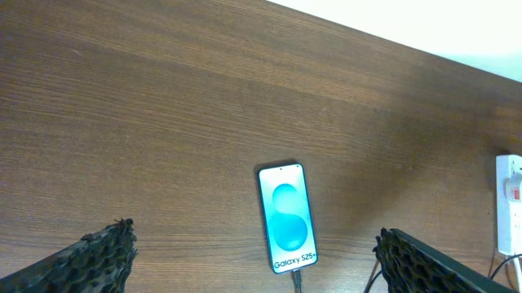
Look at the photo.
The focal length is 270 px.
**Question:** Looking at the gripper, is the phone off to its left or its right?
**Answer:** right

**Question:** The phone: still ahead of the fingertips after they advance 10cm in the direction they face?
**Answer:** Yes.

